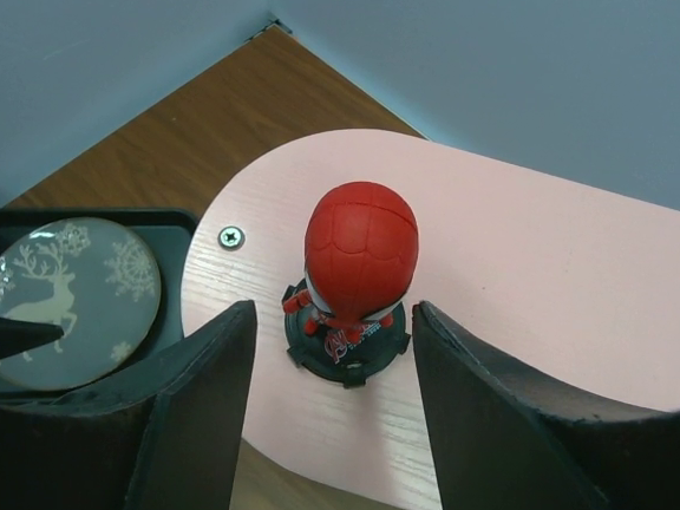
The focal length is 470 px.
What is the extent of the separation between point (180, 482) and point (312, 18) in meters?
0.775

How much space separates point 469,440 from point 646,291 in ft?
0.633

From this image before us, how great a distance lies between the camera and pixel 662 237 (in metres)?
0.243

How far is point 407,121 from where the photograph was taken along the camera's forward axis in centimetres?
71.5

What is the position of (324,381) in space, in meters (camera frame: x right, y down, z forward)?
(-0.007, 0.054, 0.199)

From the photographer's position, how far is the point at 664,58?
0.426m

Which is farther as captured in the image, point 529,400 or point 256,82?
point 256,82

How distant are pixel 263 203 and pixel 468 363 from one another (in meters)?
0.162

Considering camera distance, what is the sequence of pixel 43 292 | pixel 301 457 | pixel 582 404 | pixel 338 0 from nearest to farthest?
pixel 582 404 < pixel 301 457 < pixel 43 292 < pixel 338 0

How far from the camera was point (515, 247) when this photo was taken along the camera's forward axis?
23.4 centimetres

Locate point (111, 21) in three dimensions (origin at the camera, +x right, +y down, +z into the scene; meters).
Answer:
(-0.301, -0.307, 0.600)

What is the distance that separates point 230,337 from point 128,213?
1.786 feet

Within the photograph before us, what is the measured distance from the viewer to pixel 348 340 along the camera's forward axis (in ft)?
0.649

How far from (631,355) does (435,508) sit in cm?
11.6

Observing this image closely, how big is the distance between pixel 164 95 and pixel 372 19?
335 millimetres

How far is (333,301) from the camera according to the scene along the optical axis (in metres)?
0.131

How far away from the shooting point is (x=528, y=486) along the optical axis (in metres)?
0.062

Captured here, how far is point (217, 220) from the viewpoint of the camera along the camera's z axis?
0.227 meters

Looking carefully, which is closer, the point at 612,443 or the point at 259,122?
the point at 612,443

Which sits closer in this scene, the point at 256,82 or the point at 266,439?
the point at 266,439

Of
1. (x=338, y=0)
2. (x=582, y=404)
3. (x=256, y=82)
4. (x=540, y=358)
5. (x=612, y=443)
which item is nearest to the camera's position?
(x=612, y=443)

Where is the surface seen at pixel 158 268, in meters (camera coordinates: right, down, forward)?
(-0.223, 0.017, 0.567)

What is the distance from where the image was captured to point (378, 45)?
66.9 cm
